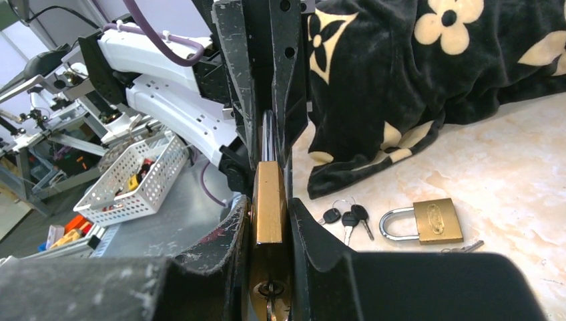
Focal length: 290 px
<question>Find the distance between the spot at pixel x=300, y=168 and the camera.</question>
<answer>61.6 centimetres</answer>
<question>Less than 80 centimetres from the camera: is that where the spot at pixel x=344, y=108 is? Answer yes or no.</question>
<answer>yes</answer>
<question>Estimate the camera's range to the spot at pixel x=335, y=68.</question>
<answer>51.3 centimetres</answer>
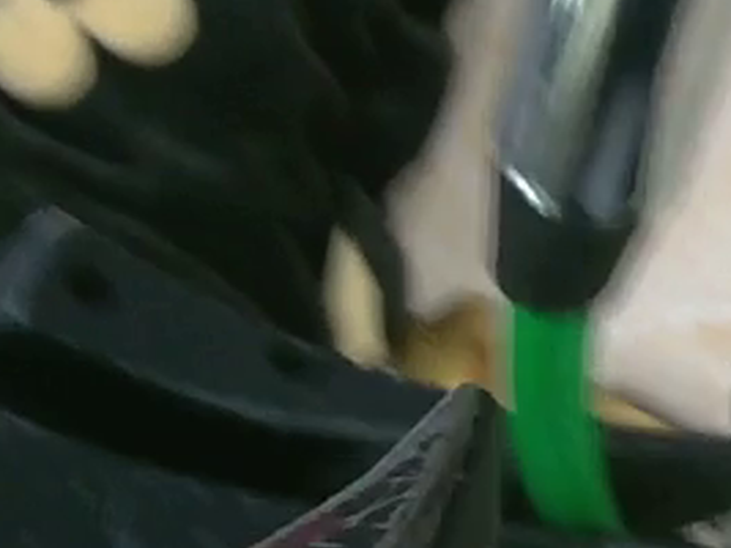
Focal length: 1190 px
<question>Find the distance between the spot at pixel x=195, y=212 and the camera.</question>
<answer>52.8 centimetres</answer>
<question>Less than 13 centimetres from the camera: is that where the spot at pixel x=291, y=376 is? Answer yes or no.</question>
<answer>no</answer>
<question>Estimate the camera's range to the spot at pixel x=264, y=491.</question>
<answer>19.2 centimetres</answer>
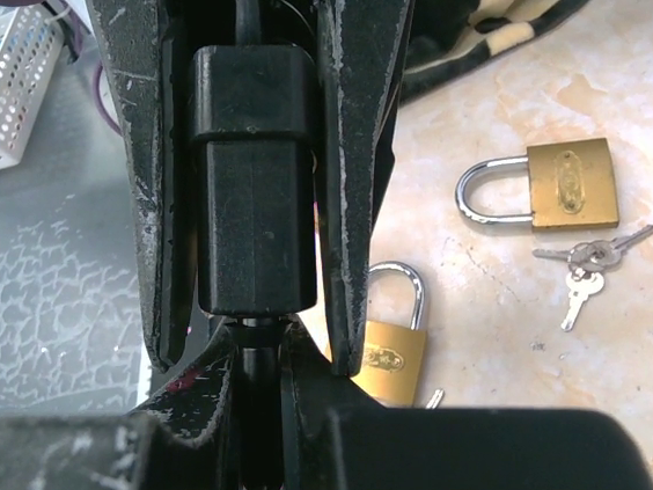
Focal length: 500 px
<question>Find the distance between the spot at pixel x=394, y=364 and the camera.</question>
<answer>33.0 centimetres</answer>
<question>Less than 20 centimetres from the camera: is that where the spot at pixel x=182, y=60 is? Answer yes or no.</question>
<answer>yes</answer>
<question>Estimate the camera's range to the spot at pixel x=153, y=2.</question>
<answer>9.0 centimetres</answer>
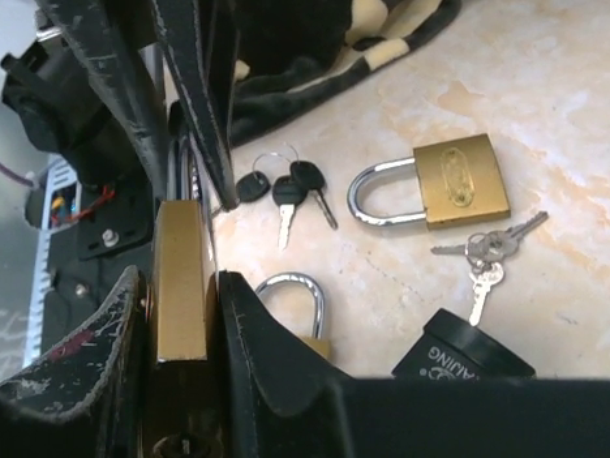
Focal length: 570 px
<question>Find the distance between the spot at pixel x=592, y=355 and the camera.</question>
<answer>32.7 centimetres</answer>
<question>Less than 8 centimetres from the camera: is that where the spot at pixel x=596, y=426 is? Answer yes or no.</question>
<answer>yes</answer>
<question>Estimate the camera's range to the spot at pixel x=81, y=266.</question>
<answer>45.3 centimetres</answer>
